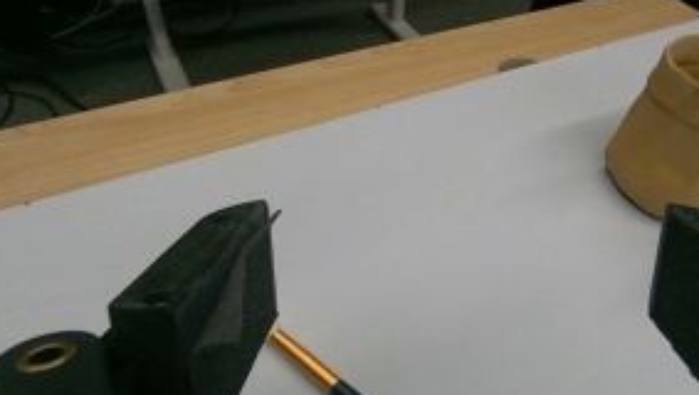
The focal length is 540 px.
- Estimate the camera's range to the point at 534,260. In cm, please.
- around 26.3 cm
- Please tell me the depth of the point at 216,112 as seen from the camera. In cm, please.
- around 38.1 cm
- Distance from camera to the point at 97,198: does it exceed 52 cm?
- no
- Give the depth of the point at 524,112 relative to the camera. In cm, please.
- around 35.1 cm
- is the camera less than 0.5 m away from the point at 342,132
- yes
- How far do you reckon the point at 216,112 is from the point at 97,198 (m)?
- around 0.112 m
